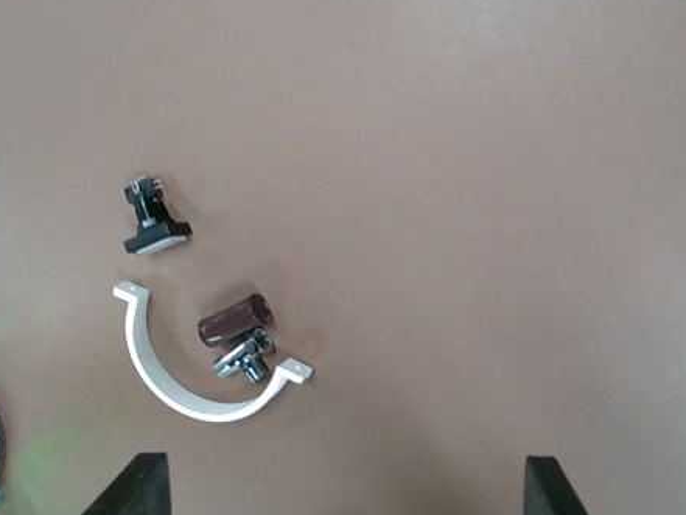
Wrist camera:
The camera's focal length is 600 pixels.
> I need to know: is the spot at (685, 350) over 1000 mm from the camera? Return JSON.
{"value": false}
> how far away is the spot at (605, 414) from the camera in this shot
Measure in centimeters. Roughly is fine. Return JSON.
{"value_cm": 49}
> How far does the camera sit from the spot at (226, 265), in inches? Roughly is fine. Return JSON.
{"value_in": 22}
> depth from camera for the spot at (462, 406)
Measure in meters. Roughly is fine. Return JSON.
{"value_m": 0.52}
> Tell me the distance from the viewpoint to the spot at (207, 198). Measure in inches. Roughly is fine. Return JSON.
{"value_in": 22}
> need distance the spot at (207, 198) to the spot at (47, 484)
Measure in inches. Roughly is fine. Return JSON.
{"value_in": 15}
